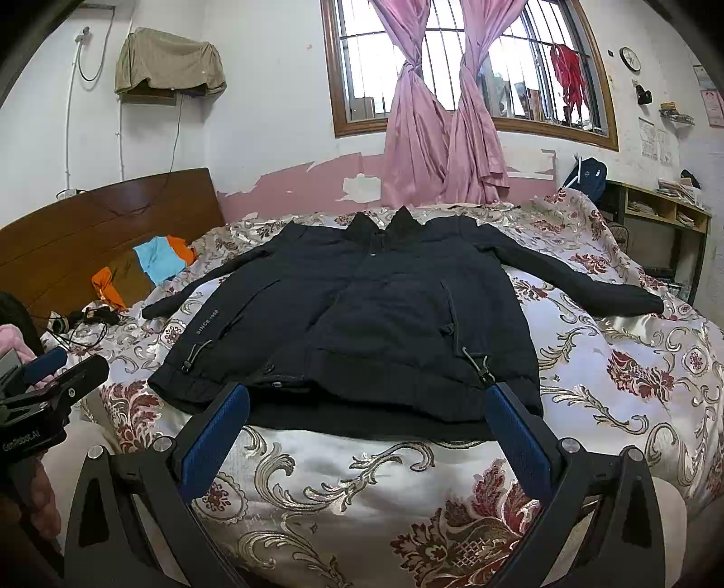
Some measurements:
The spot at column 456, row 416 is at a depth of 168 mm.
The spot at column 467, row 446 is at a depth of 173 mm.
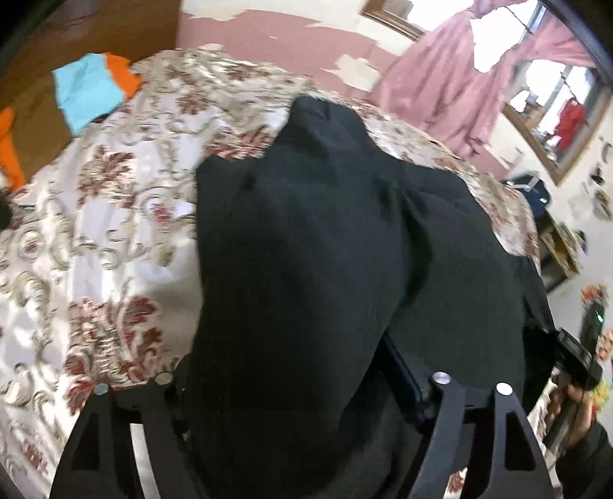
The spot at column 220, row 363 is at a depth of 74 mm.
The spot at column 448, row 121 is at a depth of 943 mm.
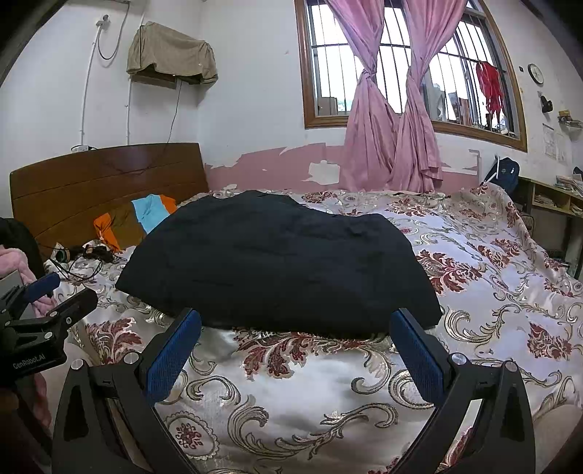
The spot at column 415, row 98 is at a depth of 1066 mm.
The spot at column 449, row 316 is at a depth of 257 mm.
